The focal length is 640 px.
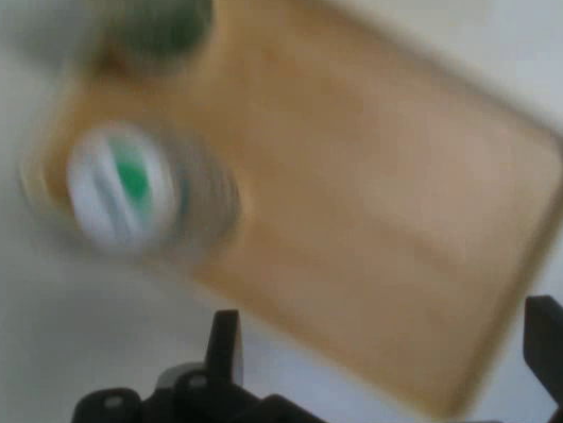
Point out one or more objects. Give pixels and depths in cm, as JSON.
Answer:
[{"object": "tray", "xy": [378, 246], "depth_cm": 40.2}]

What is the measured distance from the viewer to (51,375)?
0.400m

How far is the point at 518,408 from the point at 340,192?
173 millimetres

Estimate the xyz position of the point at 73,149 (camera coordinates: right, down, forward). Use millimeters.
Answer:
(-129, -39, 397)

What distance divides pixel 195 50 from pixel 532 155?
0.214 metres

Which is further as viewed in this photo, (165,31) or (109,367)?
(109,367)

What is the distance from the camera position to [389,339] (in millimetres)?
403

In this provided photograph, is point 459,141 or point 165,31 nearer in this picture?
point 165,31

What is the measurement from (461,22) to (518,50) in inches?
1.52

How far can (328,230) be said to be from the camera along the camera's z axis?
0.401 metres

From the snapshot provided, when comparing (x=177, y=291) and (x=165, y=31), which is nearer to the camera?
(x=165, y=31)

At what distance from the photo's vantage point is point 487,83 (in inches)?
15.77

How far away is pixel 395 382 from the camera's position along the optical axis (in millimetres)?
403

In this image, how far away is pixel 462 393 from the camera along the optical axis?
0.404m

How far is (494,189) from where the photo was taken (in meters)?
0.403

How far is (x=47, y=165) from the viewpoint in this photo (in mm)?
397

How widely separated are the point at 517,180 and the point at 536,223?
0.029 m

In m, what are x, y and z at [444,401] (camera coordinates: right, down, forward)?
(0.101, 0.118, 0.404)
